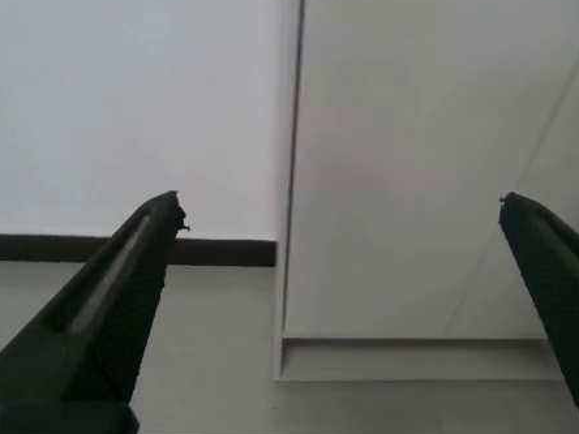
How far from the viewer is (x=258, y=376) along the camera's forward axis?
0.785m

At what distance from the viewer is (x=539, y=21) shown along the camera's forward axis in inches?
14.58

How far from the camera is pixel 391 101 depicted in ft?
1.358

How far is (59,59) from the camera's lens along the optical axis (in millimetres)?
685

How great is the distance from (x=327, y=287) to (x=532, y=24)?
1.288ft

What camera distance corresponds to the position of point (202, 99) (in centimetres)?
72.9

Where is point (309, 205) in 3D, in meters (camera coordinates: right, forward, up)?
(0.023, 0.494, 0.013)

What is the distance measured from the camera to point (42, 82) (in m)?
0.708

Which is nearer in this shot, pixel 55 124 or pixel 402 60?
pixel 402 60

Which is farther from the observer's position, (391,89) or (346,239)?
(346,239)

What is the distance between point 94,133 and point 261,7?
14.50 inches

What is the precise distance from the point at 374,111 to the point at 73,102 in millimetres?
552

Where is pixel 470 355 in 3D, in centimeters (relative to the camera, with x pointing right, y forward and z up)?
(35.9, 81.8, -27.5)

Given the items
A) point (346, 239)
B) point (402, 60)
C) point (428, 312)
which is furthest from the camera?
point (428, 312)

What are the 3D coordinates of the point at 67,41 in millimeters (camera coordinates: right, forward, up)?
(-345, 668, 273)

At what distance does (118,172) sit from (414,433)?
0.711m

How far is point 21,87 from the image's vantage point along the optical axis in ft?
2.335

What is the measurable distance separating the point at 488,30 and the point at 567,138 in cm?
17.0

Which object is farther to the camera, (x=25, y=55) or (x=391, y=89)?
(x=25, y=55)

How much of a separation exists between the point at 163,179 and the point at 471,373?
70.7cm

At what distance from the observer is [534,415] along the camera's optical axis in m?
0.751

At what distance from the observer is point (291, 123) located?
0.418 m

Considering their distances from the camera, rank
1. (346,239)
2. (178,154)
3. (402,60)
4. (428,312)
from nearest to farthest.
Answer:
(402,60), (346,239), (428,312), (178,154)
